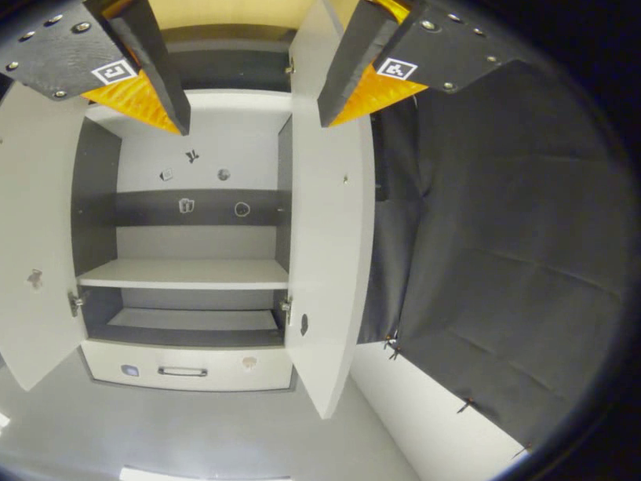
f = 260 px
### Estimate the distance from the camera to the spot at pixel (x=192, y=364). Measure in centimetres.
About 43.5 centimetres

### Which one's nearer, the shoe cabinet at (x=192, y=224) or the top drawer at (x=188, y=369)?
The top drawer

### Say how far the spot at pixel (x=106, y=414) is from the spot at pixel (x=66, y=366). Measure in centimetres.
About 70.3 centimetres

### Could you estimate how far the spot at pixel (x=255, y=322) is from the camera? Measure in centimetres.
About 63.3 centimetres

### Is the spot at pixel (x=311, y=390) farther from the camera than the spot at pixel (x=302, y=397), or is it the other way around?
The spot at pixel (x=302, y=397)

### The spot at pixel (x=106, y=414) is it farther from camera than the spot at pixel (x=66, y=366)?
Yes

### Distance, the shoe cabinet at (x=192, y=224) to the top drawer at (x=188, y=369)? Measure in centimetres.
About 45.2 centimetres

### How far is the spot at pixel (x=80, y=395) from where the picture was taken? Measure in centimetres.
About 82.5 centimetres

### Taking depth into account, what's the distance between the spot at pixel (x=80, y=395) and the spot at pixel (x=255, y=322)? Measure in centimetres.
About 187.1 centimetres

